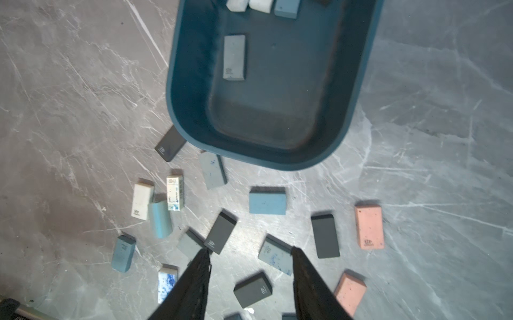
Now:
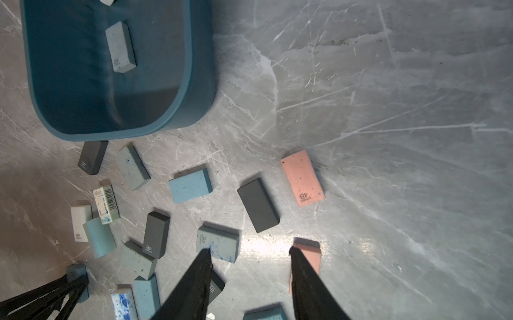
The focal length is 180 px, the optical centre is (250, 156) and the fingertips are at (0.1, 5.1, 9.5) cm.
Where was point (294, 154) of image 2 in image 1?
[370, 208]
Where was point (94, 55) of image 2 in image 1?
[208, 55]
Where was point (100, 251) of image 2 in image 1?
[160, 233]
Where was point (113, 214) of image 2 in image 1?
[181, 204]
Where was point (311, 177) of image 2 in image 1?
[379, 229]
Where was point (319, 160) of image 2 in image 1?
[385, 216]
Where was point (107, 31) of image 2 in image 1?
[227, 38]
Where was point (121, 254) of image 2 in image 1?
[178, 240]
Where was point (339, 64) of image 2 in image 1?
[426, 150]
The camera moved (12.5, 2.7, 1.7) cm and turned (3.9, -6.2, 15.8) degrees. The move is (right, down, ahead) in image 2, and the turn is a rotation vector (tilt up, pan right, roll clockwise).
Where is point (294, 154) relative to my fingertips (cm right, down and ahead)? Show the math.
In image 1: (370, 208)
Lens distortion: small
Without the rotation = (370, 208) rotated by (-3.9, 6.2, -15.8) degrees = (416, 185)
Parallax in x = 416 - 294 = 122 px
Pixels from centre = 416 - 250 = 166 px
Depth = (focal length * move right - pixels from centre * move ahead) / parallax = (180 * 12.5 - 166 * 1.7) / 122 = (2250 - 282.2) / 122 = 1967.8 / 122 = 16.1 cm
Right of the camera = (x - centre x) * depth / focal length = (294 - 250) * 16.1 / 180 = 3.9 cm
Down from the camera = (y - centre y) * depth / focal length = (154 - 156) * 16.1 / 180 = -0.2 cm
Offset = (right, down, depth) - fingertips = (3.9, -0.2, 16.1) - (0.1, 5.1, 9.5) = (3.8, -5.3, 6.6) cm
Between the fingers? no
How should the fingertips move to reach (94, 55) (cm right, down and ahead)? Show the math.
In image 1: (208, 55)
Lens distortion: small
Without the rotation = (208, 55) rotated by (-3.9, 6.2, -15.8) degrees = (206, 84)
Parallax in x = 206 - 94 = 112 px
Pixels from centre = 206 - 250 = -44 px
Depth = (focal length * move right - pixels from centre * move ahead) / parallax = (180 * 12.5 - (-44) * 1.7) / 112 = (2250 - (-74.8)) / 112 = 2324.8 / 112 = 20.8 cm
Right of the camera ~ -18.1 cm
Down from the camera ~ -11.0 cm
Offset = (right, down, depth) - fingertips = (-18.1, -11.0, 20.8) - (0.1, 5.1, 9.5) = (-18.2, -16.1, 11.3) cm
Between the fingers? no
